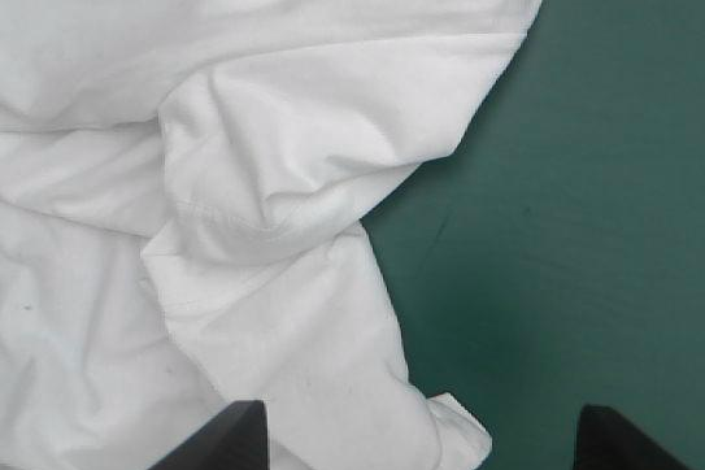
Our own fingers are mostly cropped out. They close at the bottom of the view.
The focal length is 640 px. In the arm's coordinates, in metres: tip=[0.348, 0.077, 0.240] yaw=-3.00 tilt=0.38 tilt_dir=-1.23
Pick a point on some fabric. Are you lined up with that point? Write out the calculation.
Fabric: pixel (200, 148)
Going straight down, the gripper lands at: (443, 357)
Error right in the image ≈ -0.097 m
Error up in the image ≈ 0.084 m
Image right, in the arm's axes = (cos(yaw), sin(yaw)) = (cos(-3.00), sin(-3.00)) = (-0.990, -0.141)
Image up, in the arm's axes = (-sin(yaw), cos(yaw)) = (0.141, -0.990)
Move = error right × image right + error up × image up = -0.097 × (-0.990, -0.141) + 0.084 × (0.141, -0.990) = (0.108, -0.069) m
Goal = tip + move = (0.348, 0.077) + (0.108, -0.069) = (0.456, 0.008) m
Distance to move = √(0.108² + (-0.069)²) = 0.128 m
Lined up (within 0.02 m)? 0.128 ≥ 0.02, so no
